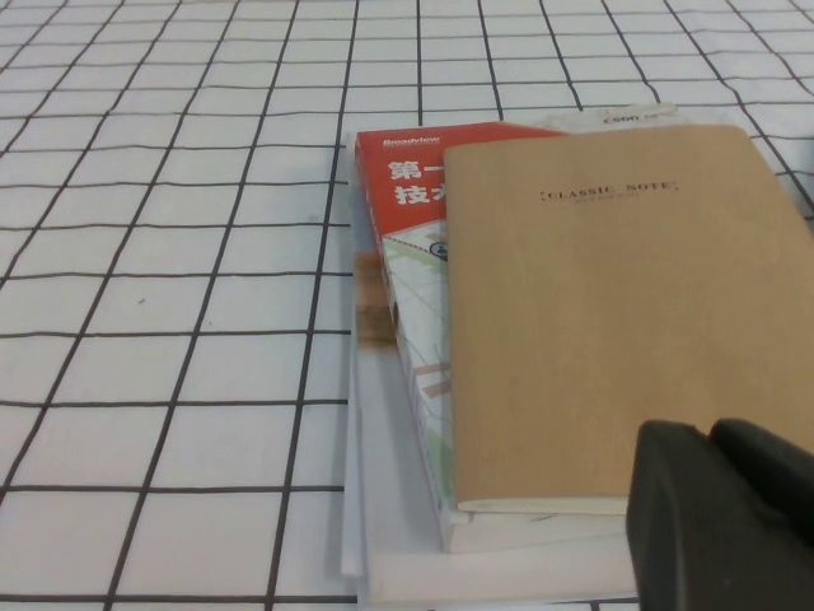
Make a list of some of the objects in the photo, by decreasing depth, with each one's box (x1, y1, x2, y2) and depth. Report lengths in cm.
brown notebook: [445, 126, 814, 514]; 28.7 cm
white book: [345, 197, 635, 608]; 23.4 cm

